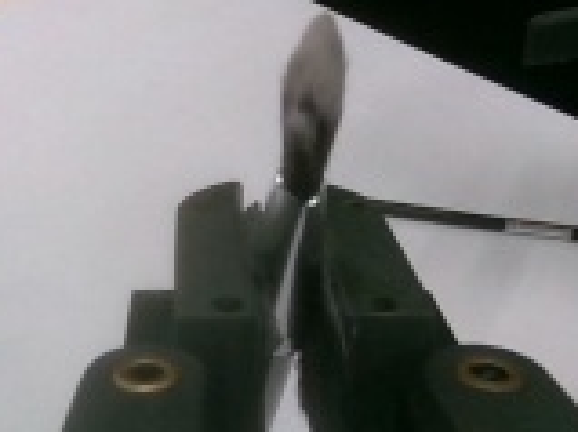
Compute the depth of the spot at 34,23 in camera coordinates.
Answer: 19.5 inches
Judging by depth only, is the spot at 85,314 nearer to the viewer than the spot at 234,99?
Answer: yes
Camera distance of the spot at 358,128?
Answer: 19.6 inches
